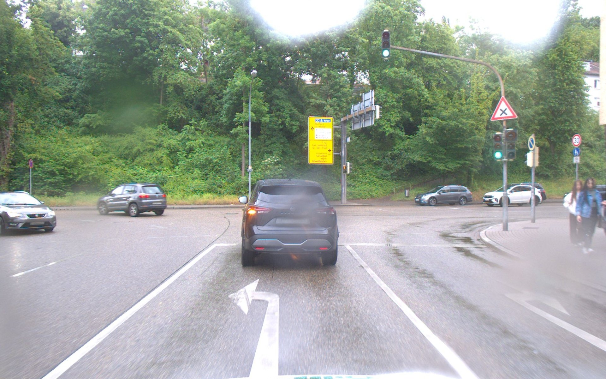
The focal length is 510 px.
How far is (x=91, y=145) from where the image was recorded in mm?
45230

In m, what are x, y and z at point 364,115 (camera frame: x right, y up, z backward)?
(4.05, 4.86, -36.56)

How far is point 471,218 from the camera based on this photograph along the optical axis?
25.7m

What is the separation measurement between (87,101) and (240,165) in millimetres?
18296

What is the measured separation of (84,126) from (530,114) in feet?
140

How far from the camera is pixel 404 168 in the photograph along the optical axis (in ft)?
158

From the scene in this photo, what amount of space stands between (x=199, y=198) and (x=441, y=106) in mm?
23422

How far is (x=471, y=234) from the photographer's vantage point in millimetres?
16555

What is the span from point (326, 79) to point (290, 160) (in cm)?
838

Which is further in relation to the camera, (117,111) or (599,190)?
(117,111)

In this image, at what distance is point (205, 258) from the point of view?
36.2ft

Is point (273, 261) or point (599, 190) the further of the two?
point (599, 190)

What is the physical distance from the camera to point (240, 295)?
7164 mm

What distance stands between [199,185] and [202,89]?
20.3 meters

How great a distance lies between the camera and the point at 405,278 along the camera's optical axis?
881 centimetres

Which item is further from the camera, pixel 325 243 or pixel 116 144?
pixel 116 144

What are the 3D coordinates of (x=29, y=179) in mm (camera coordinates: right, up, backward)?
(-21389, 473, -39209)

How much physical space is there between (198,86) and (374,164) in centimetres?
2332

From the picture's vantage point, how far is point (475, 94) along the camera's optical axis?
45.9 m

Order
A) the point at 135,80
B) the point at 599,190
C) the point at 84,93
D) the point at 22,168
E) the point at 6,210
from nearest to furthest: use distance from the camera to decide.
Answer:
the point at 599,190 → the point at 6,210 → the point at 22,168 → the point at 135,80 → the point at 84,93

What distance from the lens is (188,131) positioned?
150 ft

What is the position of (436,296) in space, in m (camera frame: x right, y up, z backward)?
(1.86, -1.52, -7.39)

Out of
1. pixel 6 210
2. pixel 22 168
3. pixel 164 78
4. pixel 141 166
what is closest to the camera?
pixel 6 210
